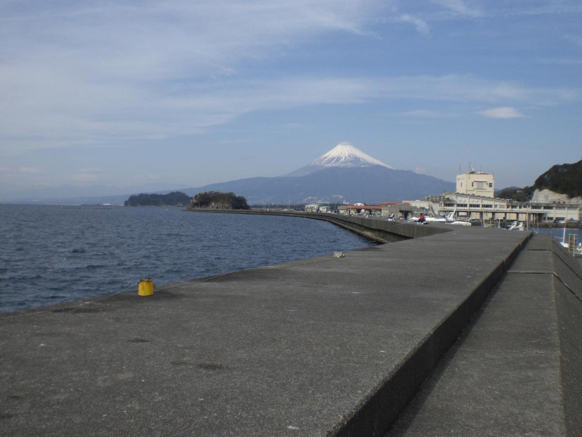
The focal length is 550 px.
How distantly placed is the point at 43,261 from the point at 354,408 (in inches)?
1086

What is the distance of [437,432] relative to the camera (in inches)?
126

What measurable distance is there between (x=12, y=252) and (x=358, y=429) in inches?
1321

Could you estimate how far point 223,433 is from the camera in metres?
2.55

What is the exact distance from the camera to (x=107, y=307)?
17.8ft

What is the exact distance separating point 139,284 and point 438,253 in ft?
27.9

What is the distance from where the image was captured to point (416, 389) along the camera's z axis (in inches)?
150

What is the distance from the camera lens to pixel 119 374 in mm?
3365

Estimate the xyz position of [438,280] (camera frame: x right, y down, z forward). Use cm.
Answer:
(207, 87, 773)

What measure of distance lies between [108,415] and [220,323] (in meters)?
2.04

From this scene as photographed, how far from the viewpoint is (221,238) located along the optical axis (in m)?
49.0

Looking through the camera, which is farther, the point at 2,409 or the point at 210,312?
the point at 210,312

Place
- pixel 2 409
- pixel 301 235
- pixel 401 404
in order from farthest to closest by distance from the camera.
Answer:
pixel 301 235
pixel 401 404
pixel 2 409

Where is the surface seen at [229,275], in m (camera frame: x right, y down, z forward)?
(-0.92, 0.84, 8.15)

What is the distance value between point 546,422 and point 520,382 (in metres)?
0.63

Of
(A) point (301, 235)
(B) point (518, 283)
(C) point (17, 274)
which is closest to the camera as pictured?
(B) point (518, 283)

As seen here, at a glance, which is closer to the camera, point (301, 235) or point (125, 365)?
point (125, 365)

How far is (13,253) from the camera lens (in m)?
31.4

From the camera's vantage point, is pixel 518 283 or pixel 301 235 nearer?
pixel 518 283

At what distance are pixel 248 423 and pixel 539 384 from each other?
87.6 inches

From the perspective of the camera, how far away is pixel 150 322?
4770 millimetres

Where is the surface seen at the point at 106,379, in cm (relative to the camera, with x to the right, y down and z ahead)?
(-109, 95, 326)

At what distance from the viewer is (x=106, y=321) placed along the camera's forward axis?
4793mm
